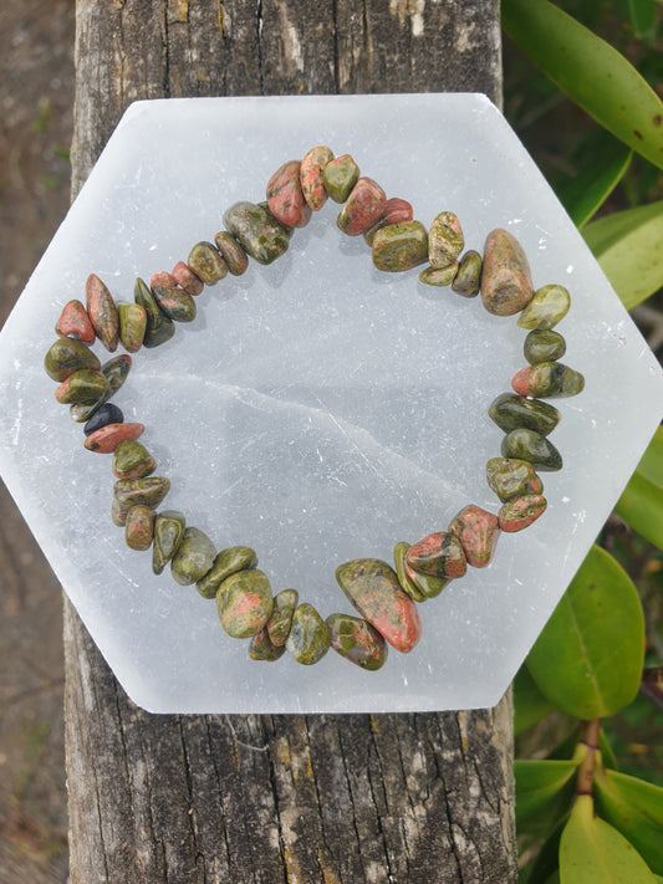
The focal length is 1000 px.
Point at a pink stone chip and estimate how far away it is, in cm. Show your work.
Location: (102, 312)
Endpoints: (91, 274), (113, 352)
Span in pixels = sqrt((113 - 91)^2 + (352 - 274)^2) = 81 px
True span: about 1.1 cm
Distance from the camera = focal length * true span / span in pixels = 1000 * 1.1 / 81 = 13.6 cm
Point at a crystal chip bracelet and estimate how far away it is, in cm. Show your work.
Location: (355, 576)
Endpoints: (116, 490), (567, 311)
Span in pixels = sqrt((567 - 116)^2 + (490 - 311)^2) = 485 px
True span: about 6.5 cm
Distance from the camera = focal length * true span / span in pixels = 1000 * 6.5 / 485 = 13.4 cm
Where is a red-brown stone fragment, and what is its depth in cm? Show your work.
Location: (381, 601)
Endpoints: (350, 562), (416, 644)
Span in pixels = sqrt((416 - 350)^2 + (644 - 562)^2) = 105 px
True span: about 1.4 cm
Distance from the camera = focal length * true span / span in pixels = 1000 * 1.4 / 105 = 13.3 cm
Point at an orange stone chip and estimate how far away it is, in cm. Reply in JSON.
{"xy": [112, 437], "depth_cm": 13.5}
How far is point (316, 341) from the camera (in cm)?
14.2
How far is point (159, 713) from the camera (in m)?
0.14
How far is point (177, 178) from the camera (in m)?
0.14
